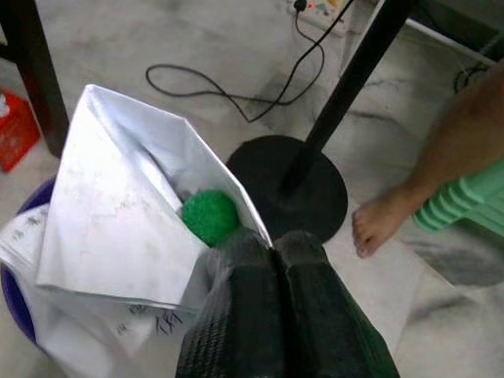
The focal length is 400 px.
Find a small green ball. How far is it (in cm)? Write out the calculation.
Position in the image: (208, 216)
Endpoints: (191, 232), (230, 197)
Size in pixels = √((230 − 191)² + (232 − 197)²) = 52 px
True size ≈ 1.5 cm
Distance = focal length × true size / size in pixels = 400 × 1.5 / 52 = 11.5 cm
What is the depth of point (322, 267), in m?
0.074
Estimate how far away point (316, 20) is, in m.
1.152
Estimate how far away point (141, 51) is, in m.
0.987
